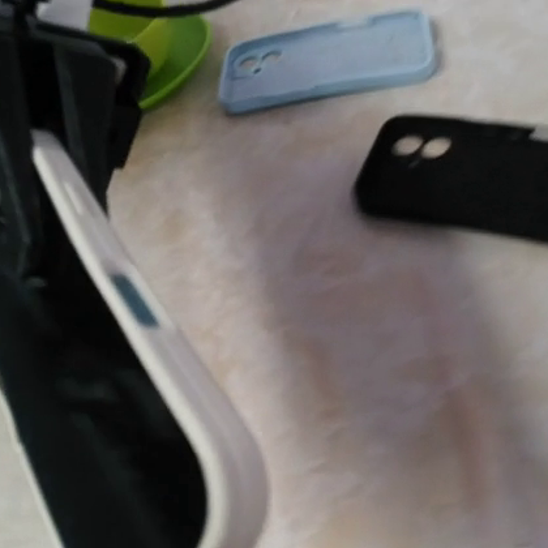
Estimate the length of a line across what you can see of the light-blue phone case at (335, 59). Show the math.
True size ≈ 15.4 cm
Edges: (221, 79), (433, 42)
Size in the image = √((433 − 221)² + (79 − 42)²) = 215 px
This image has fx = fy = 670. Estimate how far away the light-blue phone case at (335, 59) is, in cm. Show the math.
Distance = focal length × true size / size in the image = 670 × 15.4 / 215 = 48.0 cm
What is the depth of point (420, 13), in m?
0.47
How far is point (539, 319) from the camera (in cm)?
30.7
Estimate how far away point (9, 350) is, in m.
0.18
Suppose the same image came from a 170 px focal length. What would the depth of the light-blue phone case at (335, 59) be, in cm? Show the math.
Distance = focal length × true size / size in the image = 170 × 15.4 / 215 = 12.2 cm
